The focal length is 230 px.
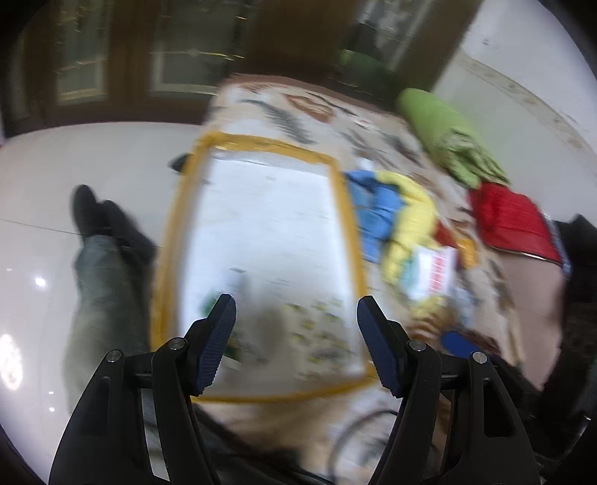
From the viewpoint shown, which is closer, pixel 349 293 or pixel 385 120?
pixel 349 293

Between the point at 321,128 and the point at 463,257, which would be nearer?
the point at 463,257

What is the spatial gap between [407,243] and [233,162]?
0.25 metres

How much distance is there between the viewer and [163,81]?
803 millimetres

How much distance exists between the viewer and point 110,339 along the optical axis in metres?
0.17

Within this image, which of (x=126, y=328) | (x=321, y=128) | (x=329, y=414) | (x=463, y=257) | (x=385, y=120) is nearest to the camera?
(x=329, y=414)

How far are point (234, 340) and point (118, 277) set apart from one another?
280mm

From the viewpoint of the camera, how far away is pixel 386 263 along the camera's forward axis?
0.28m

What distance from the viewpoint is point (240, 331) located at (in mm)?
188

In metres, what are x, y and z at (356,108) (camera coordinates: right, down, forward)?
(0.194, -0.437, 0.629)

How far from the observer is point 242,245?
0.783 ft

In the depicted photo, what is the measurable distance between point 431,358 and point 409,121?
2.922 feet

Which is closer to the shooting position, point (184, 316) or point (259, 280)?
point (184, 316)

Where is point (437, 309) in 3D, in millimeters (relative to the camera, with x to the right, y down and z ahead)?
(199, 91, 269)

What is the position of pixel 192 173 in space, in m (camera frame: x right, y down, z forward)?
(-0.110, -0.076, 0.218)

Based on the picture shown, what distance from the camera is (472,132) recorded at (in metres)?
0.47

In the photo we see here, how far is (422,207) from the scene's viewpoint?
0.29 metres

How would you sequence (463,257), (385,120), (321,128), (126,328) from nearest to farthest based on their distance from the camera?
(126,328) < (463,257) < (321,128) < (385,120)

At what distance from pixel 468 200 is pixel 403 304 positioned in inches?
19.21

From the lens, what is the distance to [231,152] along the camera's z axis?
0.28 metres

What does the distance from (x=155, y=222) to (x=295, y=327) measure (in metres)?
0.68

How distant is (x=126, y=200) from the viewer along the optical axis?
669 mm

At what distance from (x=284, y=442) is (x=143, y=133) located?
1298mm
